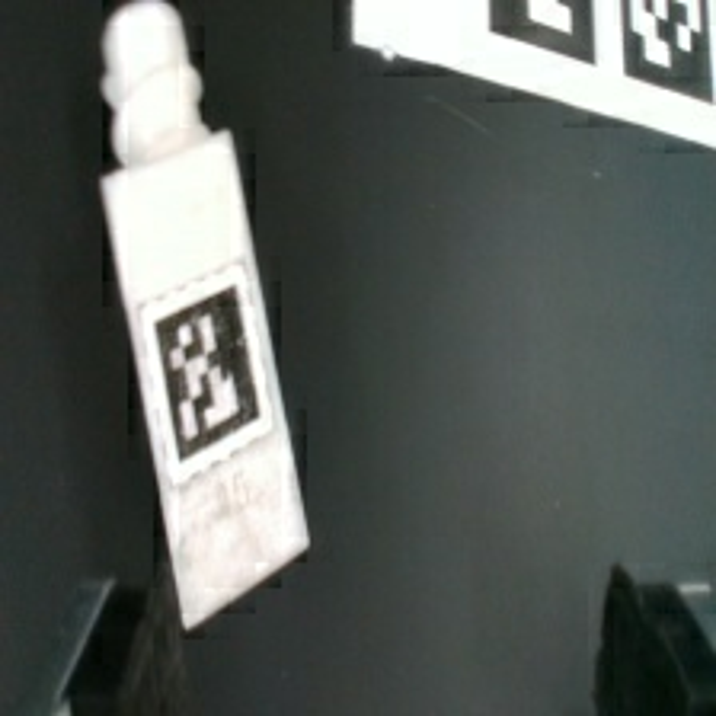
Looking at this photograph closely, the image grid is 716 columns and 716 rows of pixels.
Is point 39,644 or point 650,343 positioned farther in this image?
point 650,343

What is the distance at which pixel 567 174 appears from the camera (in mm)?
193

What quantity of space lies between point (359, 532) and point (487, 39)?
0.112 meters

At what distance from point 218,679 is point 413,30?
0.444 feet

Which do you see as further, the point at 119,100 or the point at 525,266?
the point at 525,266

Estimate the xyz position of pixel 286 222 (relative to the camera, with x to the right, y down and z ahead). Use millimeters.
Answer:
(-24, -23, 161)

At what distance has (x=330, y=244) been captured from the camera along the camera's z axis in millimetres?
164

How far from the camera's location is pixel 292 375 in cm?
15.7

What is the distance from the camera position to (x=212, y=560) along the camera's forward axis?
0.117 meters

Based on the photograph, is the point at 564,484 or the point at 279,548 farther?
the point at 564,484

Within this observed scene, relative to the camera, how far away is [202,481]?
0.388 ft

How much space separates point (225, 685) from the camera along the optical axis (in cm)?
14.4

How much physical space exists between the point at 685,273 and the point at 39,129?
9.11 inches

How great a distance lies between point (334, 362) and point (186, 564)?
6.1 centimetres

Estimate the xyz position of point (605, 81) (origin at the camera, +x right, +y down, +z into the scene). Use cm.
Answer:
(9.7, -6.1, 20.2)

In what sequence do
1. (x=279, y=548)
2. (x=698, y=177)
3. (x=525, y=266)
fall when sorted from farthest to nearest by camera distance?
(x=698, y=177)
(x=525, y=266)
(x=279, y=548)

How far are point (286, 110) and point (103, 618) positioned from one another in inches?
4.44

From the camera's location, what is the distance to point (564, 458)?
0.182 m

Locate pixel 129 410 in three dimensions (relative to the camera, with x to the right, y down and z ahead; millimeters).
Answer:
(-66, 9, 143)

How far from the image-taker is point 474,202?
0.181 meters

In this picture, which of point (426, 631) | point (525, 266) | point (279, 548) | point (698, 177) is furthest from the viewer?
point (698, 177)

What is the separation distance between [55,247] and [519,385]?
148 mm

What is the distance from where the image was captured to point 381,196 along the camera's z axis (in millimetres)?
171
